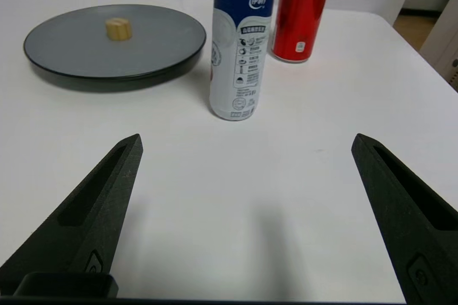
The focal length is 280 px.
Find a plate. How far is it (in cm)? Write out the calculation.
Position in the image: (75, 55)
Edges: (24, 42), (204, 42)
Size in the image = 204 − 24 = 180 px
Actual size ≈ 22.4 cm
Depth = focal length × actual size / size in the image = 280 × 22.4 / 180 = 34.8 cm
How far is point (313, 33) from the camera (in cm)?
36.3
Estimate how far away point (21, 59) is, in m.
0.36
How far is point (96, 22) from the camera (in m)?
0.42
